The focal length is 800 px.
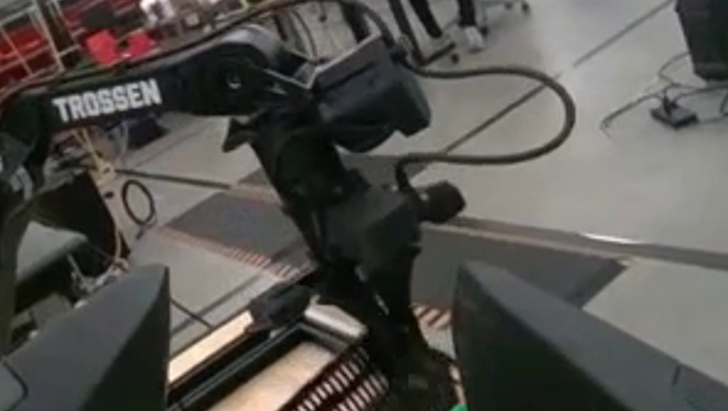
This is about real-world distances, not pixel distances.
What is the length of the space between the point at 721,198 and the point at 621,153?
2.134ft

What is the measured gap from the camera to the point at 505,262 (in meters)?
3.15

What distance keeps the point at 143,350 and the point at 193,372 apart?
94.6 centimetres

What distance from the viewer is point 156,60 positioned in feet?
1.93

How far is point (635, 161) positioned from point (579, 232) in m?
0.57

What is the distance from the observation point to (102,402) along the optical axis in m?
0.07

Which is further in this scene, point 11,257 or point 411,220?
point 11,257

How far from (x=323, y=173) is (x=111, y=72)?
0.595 feet

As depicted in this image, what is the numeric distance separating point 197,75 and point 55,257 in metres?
0.84

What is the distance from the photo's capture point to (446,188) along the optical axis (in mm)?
641

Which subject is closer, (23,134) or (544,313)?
(544,313)

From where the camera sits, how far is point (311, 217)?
60.4 cm

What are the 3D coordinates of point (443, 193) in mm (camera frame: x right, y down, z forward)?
(59, -10, 638)

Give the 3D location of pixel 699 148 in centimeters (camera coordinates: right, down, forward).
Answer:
(131.9, -23.2, 342.2)

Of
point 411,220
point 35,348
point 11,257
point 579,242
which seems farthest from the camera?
point 579,242

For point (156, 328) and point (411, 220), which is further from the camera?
point (411, 220)

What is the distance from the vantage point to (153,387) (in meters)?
0.09

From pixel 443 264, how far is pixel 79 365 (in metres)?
3.25

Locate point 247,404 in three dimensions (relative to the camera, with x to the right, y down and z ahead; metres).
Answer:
(-0.136, 0.226, 0.909)

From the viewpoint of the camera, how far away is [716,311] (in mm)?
2474

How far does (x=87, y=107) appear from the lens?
596 millimetres

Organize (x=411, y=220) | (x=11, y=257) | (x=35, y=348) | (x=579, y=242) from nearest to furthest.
1. (x=35, y=348)
2. (x=411, y=220)
3. (x=11, y=257)
4. (x=579, y=242)

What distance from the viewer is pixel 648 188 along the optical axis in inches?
128.95
